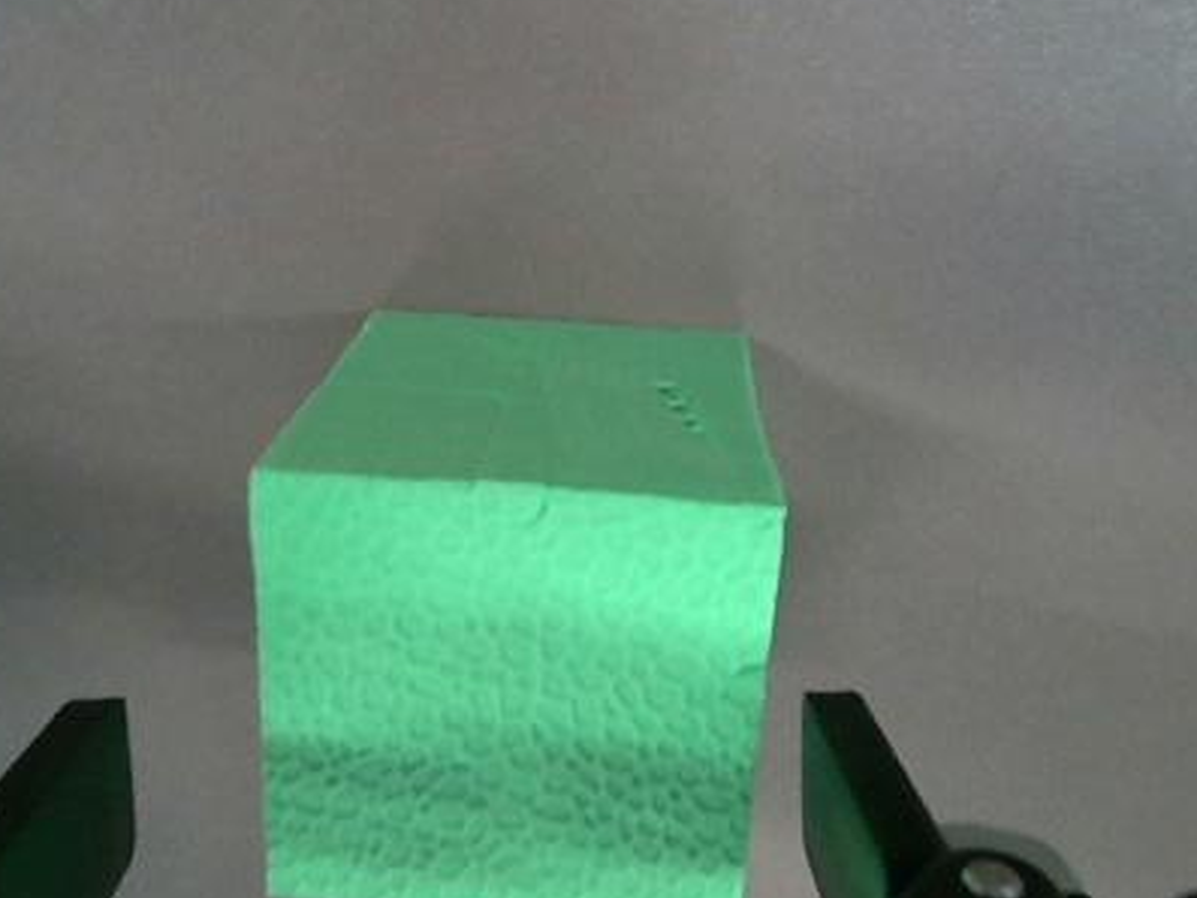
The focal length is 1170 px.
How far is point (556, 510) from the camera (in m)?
0.13
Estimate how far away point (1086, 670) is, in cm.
19.3
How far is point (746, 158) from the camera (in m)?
0.17
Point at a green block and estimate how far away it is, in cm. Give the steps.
Position in the image: (511, 664)
Opposite edges: (253, 589), (769, 644)
Apparent size = sqrt((769 - 253)^2 + (644 - 589)^2) = 519 px
True size ≈ 5.8 cm
Distance from the camera = focal length * true size / apparent size = 1170 * 5.8 / 519 = 13.1 cm
